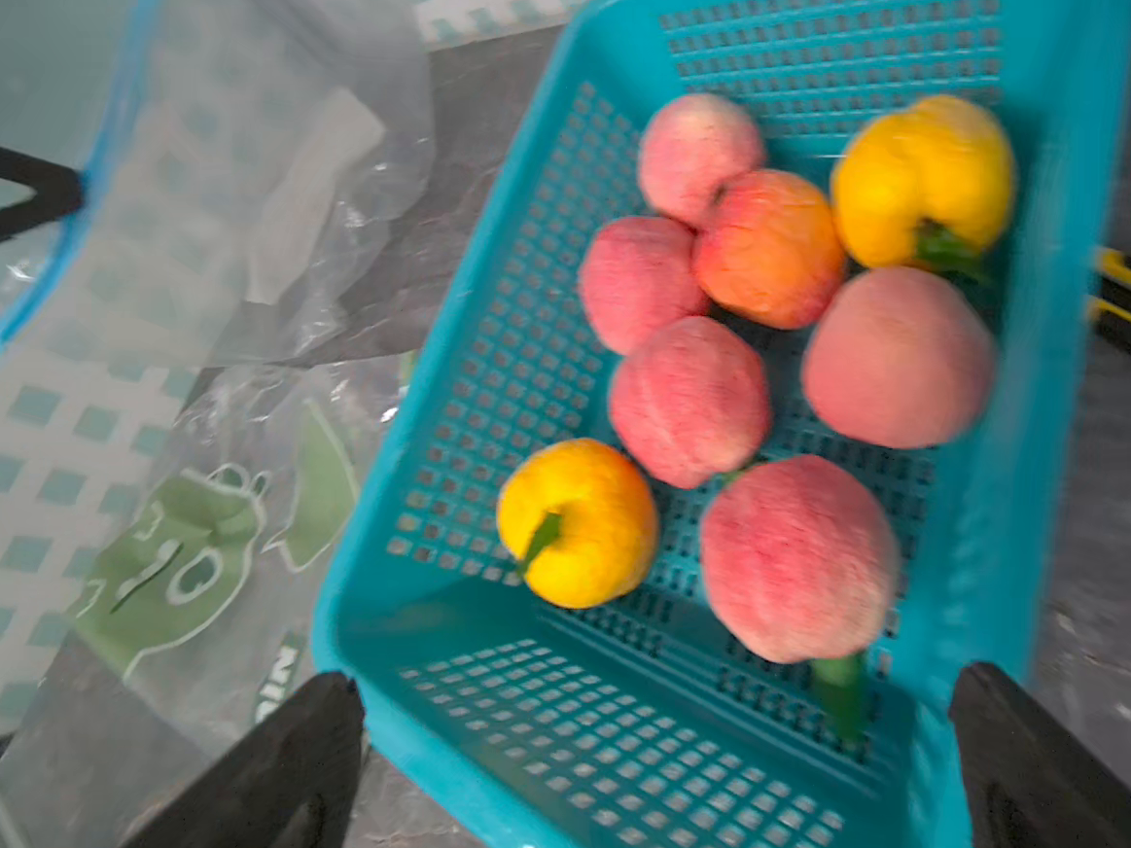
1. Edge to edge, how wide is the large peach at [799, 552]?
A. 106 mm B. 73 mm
B
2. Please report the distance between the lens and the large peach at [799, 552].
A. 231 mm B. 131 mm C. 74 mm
A
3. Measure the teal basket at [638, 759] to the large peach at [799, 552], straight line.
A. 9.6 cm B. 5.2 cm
A
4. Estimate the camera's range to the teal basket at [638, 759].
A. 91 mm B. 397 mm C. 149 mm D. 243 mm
D
